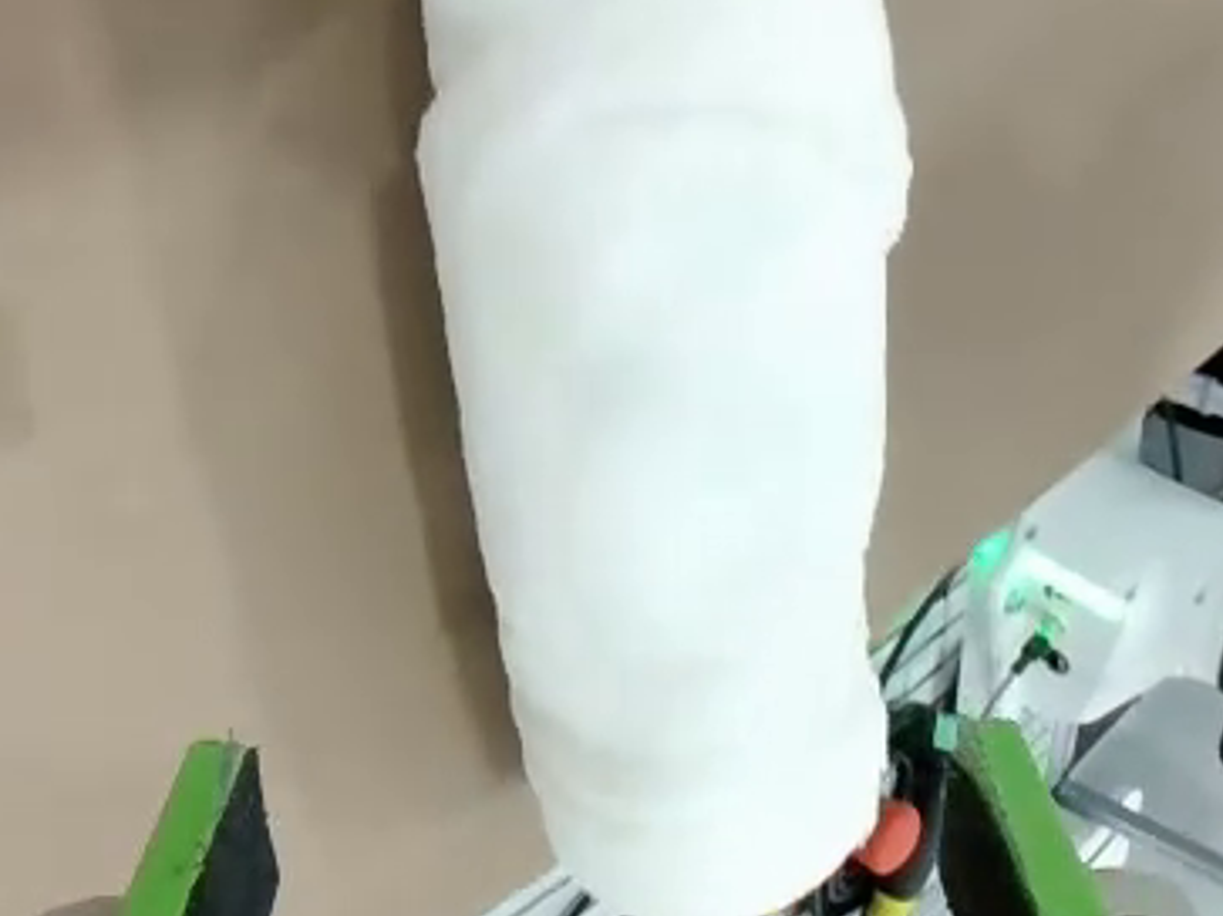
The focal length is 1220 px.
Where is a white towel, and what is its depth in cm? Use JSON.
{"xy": [665, 543], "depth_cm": 21.7}
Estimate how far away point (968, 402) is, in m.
0.39
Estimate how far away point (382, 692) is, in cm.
26.0
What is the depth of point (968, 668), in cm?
75.1
